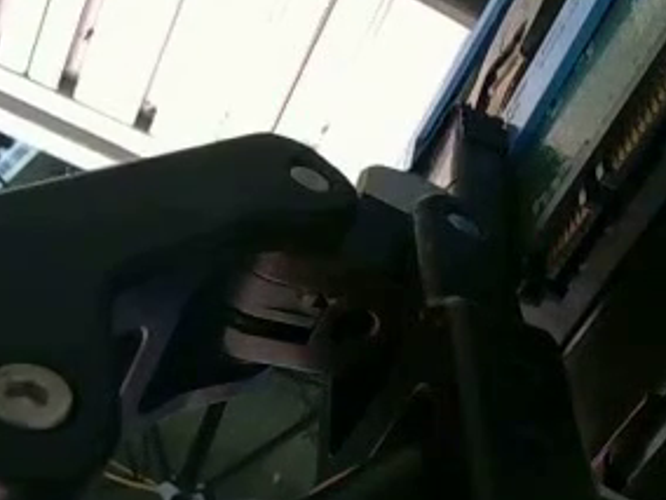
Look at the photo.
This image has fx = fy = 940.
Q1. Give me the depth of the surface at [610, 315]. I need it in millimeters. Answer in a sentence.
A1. The surface at [610, 315] sits 118 millimeters from the camera.

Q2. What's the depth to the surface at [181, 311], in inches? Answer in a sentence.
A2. Measured from the camera, the surface at [181, 311] is 4.0 inches away.

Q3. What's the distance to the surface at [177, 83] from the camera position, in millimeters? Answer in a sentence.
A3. The estimated depth of the surface at [177, 83] from the camera is 485 millimeters.

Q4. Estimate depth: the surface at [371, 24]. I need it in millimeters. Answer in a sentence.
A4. Seen from the camera, the surface at [371, 24] lies at a depth of 451 millimeters.

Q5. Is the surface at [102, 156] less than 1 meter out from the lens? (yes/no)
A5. Yes

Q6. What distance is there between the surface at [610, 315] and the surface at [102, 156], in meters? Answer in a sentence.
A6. A straight line from the surface at [610, 315] to the surface at [102, 156] would be 0.429 meters long.

